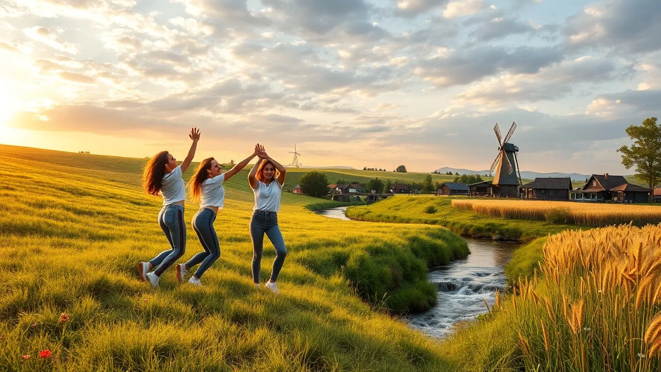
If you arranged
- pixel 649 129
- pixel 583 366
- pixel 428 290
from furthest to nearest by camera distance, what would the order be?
pixel 649 129, pixel 428 290, pixel 583 366

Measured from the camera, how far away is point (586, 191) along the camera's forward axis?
72.4 m

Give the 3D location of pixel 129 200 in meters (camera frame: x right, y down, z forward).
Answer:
(-12.94, 0.95, 22.80)

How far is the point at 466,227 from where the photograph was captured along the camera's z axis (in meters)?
35.5

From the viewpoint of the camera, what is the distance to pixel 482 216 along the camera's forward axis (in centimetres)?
3956

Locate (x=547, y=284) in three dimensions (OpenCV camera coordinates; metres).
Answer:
(4.05, 1.84, 6.59)

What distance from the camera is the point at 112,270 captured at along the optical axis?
6742mm

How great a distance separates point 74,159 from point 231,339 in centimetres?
8067

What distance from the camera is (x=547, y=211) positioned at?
115 feet

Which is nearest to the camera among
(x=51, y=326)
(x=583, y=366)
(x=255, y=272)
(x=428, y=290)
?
(x=583, y=366)

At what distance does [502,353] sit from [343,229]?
53.2ft

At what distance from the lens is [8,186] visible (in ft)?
53.7

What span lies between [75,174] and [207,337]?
4208cm

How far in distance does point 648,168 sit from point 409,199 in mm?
39516

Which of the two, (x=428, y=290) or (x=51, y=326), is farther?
(x=428, y=290)

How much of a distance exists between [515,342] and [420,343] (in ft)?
5.03

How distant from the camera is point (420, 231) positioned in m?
22.8

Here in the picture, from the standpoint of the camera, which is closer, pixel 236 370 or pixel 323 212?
pixel 236 370

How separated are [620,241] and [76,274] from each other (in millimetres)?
9421

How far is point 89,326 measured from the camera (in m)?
4.44

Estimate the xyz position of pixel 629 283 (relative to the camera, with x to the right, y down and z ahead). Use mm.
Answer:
(3390, 1109, 4004)

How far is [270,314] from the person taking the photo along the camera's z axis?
18.4 feet

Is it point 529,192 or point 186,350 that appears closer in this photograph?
point 186,350
